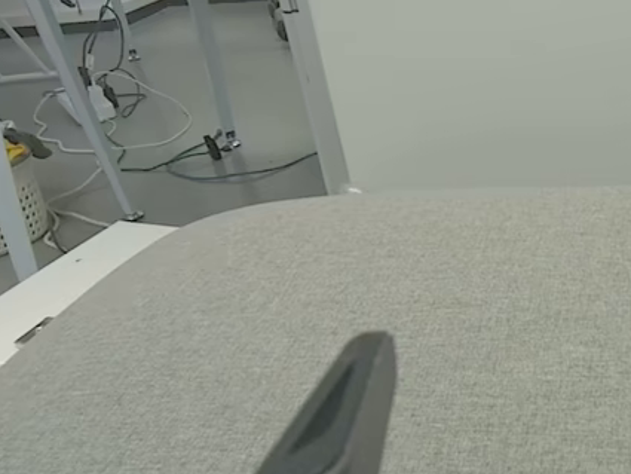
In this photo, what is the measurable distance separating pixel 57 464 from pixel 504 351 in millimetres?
189

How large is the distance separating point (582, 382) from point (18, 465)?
9.29 inches

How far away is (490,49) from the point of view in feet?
2.158

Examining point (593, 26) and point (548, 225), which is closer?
point (548, 225)

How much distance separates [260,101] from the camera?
2.041 meters

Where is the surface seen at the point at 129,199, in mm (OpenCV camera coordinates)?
(-336, -67, 1519)

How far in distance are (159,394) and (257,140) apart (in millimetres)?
1466

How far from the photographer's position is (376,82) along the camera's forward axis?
2.386 feet

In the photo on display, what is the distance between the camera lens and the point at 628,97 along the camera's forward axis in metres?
0.622

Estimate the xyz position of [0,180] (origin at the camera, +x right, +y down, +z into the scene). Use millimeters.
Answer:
(-429, -76, 1173)

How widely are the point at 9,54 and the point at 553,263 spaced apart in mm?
2795

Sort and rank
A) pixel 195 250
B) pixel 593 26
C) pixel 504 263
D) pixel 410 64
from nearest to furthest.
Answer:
pixel 504 263
pixel 195 250
pixel 593 26
pixel 410 64

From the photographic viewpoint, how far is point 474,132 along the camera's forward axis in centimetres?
70.7

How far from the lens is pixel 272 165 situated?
1632mm

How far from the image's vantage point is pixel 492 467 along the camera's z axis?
0.244m

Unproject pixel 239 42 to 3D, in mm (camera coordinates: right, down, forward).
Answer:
(-235, -663, 2690)

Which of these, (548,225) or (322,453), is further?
(548,225)

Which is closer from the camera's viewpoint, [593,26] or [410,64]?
[593,26]

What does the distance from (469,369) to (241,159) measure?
1447mm

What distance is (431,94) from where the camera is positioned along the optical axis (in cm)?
70.8

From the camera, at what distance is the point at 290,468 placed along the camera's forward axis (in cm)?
8.0

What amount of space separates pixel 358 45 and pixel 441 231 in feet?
1.147

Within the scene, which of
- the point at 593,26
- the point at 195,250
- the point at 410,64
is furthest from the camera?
the point at 410,64
